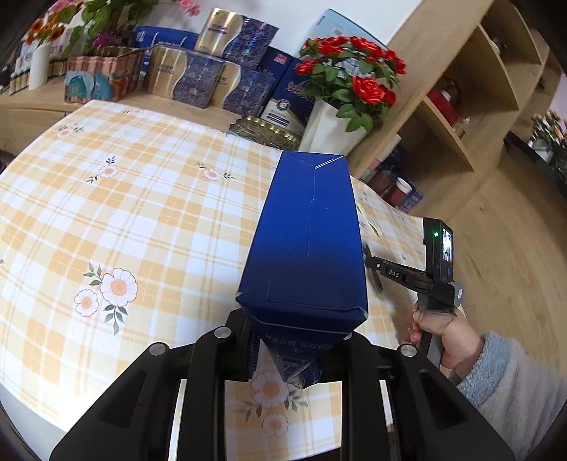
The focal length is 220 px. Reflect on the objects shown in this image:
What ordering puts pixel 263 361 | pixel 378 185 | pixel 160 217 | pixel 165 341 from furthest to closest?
1. pixel 378 185
2. pixel 160 217
3. pixel 263 361
4. pixel 165 341

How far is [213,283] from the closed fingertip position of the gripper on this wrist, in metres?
0.113

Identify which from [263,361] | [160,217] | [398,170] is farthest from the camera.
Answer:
[398,170]

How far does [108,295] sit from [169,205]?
0.454 feet

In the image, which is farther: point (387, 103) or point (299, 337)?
point (387, 103)

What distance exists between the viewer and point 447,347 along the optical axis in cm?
20.8

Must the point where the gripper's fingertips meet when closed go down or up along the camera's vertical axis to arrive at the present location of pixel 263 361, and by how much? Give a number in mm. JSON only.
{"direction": "down", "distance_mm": 87}

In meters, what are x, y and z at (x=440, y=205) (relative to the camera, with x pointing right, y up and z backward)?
(0.632, 0.121, -0.699)

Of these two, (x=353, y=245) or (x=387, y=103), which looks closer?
(x=353, y=245)

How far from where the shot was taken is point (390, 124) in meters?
0.484

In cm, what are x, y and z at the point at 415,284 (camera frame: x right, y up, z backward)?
(17.5, -6.4, -24.4)

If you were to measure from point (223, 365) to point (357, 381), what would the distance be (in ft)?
0.152

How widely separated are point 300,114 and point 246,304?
2.577 feet

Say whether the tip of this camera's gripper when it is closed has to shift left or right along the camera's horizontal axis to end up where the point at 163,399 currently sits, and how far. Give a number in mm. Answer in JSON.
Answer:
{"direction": "left", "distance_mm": 39}

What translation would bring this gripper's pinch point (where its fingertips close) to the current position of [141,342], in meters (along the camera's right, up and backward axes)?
(-0.120, -0.056, -0.011)

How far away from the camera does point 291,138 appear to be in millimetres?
684

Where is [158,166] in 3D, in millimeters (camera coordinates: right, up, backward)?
(-186, 104, -279)

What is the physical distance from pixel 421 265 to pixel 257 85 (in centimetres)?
72.6

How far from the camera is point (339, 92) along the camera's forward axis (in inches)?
16.16

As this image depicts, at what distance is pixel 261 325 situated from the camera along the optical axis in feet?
0.210

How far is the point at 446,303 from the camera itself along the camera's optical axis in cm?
21.0

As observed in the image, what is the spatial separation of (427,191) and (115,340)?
1.026 metres

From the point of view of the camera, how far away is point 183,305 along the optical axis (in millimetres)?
184

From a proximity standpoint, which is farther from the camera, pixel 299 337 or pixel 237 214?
pixel 237 214

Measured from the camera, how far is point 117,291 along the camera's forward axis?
15.5 centimetres

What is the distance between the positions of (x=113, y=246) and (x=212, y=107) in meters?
0.591

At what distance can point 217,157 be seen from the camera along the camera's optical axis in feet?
1.193
